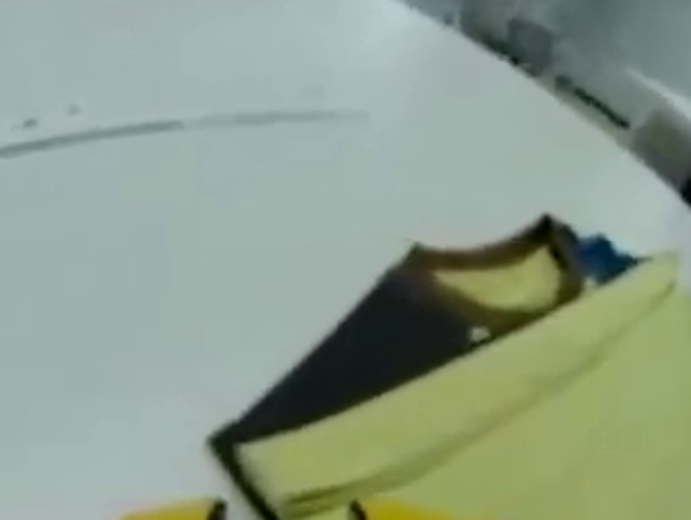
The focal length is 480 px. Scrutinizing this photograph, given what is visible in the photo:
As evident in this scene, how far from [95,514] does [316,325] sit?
0.394 ft

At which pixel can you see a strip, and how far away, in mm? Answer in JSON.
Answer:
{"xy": [165, 122], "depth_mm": 304}

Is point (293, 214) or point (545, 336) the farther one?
point (293, 214)

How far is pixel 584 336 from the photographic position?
23.7 centimetres

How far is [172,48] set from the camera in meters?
0.415

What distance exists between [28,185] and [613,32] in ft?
16.262

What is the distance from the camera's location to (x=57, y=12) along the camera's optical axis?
1.532 ft

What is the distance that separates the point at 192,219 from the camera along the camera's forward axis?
237 mm

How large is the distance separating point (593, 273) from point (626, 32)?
4680 mm

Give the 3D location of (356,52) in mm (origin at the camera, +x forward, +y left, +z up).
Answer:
(529, -19, 244)

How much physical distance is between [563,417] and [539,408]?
0.050 feet

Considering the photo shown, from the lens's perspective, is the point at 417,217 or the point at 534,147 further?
the point at 534,147

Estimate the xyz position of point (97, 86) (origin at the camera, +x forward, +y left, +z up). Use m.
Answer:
(0.326, 0.190, 0.143)

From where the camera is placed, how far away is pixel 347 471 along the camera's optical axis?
14.4 centimetres

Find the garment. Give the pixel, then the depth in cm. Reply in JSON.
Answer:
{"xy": [536, 426], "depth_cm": 19.0}

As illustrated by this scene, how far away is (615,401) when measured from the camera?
218mm

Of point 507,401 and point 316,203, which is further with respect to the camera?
point 316,203

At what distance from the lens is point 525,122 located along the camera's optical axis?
0.516m

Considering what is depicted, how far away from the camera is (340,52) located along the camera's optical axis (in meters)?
0.516
